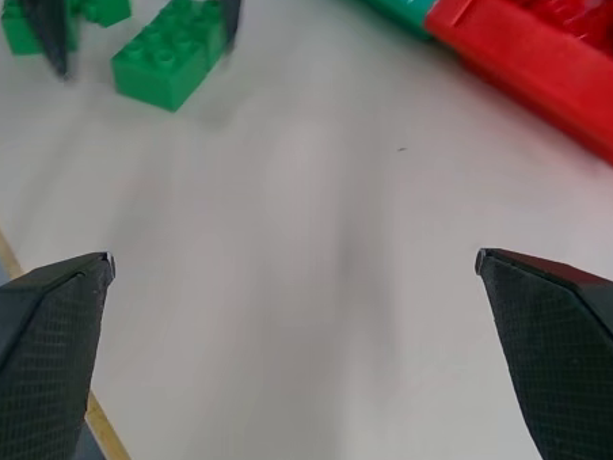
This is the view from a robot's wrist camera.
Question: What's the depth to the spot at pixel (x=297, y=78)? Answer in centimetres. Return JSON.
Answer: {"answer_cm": 26}

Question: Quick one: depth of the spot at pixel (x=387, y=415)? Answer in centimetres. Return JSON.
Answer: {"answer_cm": 16}

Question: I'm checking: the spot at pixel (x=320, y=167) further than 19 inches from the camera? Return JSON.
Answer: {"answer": false}

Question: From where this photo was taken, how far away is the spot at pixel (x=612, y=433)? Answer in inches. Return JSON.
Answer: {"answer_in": 3}

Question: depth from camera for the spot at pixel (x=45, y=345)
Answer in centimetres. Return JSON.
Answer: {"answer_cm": 7}

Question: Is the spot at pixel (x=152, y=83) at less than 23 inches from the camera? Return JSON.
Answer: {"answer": true}

